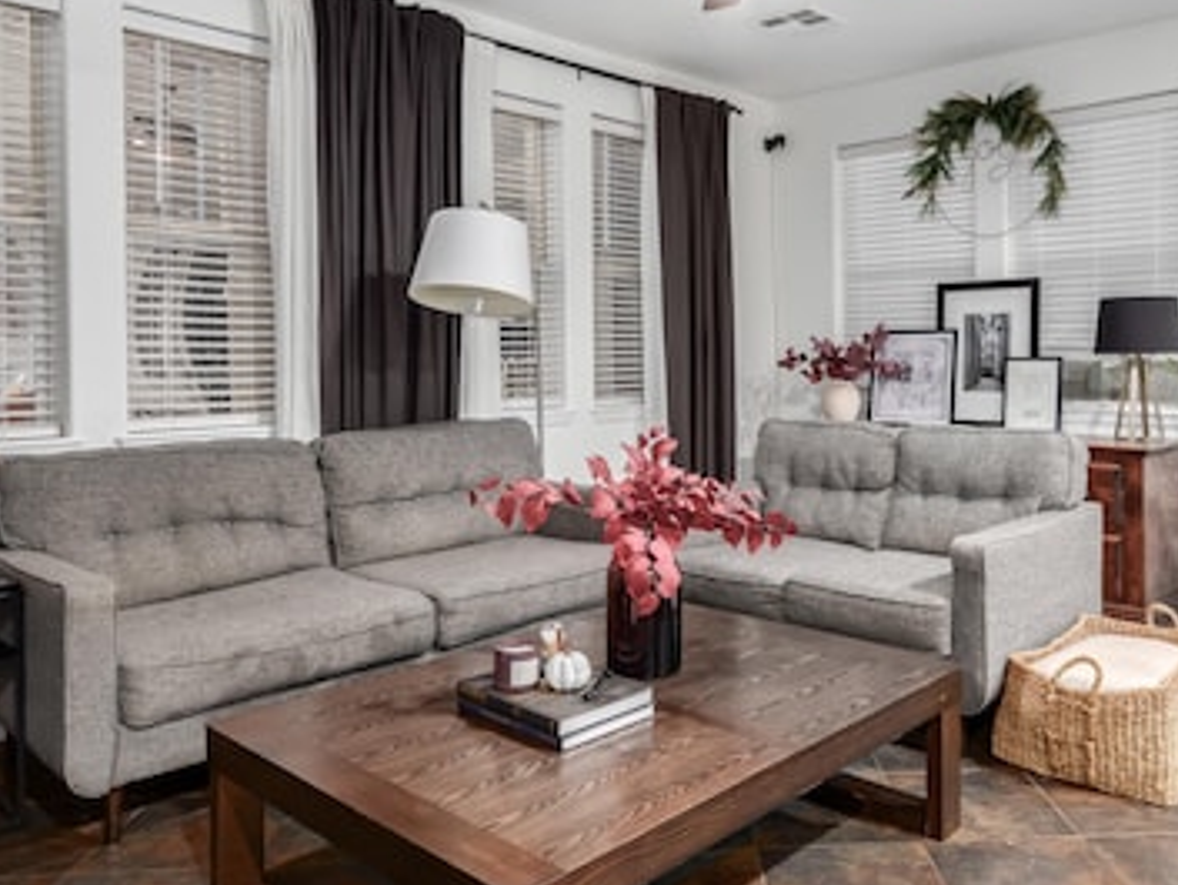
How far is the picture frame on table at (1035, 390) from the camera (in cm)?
492.6
